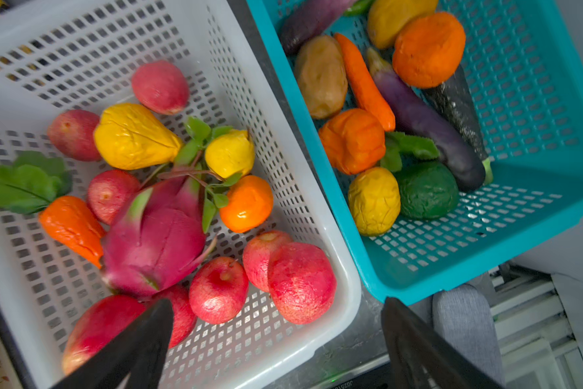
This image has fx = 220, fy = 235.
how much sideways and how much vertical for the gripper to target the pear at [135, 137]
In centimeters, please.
left by 14.2, up by 2.5

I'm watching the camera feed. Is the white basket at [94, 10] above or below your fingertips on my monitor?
above

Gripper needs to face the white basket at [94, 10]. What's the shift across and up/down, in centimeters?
left by 16.3, up by 12.9

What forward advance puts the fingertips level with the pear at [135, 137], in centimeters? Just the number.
16.3

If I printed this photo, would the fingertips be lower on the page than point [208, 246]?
yes

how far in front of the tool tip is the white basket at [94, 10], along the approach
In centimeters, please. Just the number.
18.6

